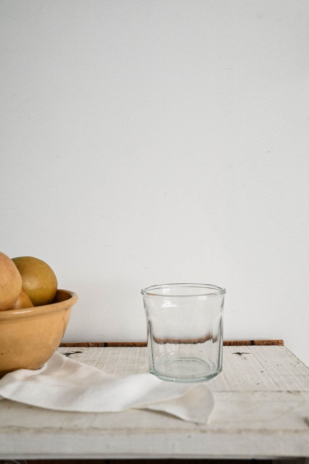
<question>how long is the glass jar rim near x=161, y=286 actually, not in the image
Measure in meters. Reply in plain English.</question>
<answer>From one end to the other, the glass jar rim near x=161, y=286 is roughly 0.092 meters.</answer>
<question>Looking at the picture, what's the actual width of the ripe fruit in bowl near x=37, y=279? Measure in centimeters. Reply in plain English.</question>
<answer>The physical width of the ripe fruit in bowl near x=37, y=279 comes out to 5.5 centimeters.</answer>
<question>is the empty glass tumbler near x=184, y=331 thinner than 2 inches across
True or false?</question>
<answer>false</answer>
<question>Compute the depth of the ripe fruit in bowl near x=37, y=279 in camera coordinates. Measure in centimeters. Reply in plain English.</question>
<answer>The z-distance from the camera to the ripe fruit in bowl near x=37, y=279 is 43.3 centimeters.</answer>
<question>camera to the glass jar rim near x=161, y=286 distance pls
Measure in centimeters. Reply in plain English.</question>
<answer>The glass jar rim near x=161, y=286 lies at roughly 47.6 centimeters from the camera.</answer>
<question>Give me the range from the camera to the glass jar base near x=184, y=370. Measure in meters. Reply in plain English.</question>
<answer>The glass jar base near x=184, y=370 lies at roughly 0.417 meters from the camera.</answer>
